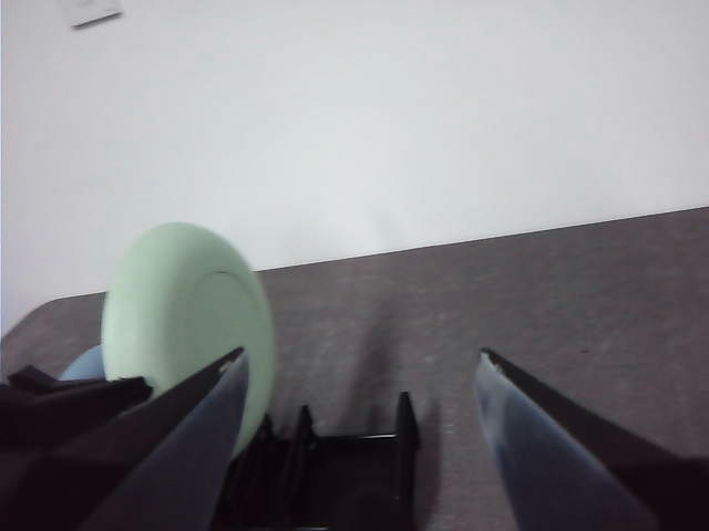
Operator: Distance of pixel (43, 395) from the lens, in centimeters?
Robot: 29.0 cm.
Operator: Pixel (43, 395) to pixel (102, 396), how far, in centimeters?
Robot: 3.1 cm.
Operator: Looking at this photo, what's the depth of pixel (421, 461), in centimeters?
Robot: 53.7 cm.
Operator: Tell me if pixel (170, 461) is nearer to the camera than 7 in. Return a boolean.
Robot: True
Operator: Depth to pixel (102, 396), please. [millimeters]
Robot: 299 mm.
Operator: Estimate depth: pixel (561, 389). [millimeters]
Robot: 571 mm.
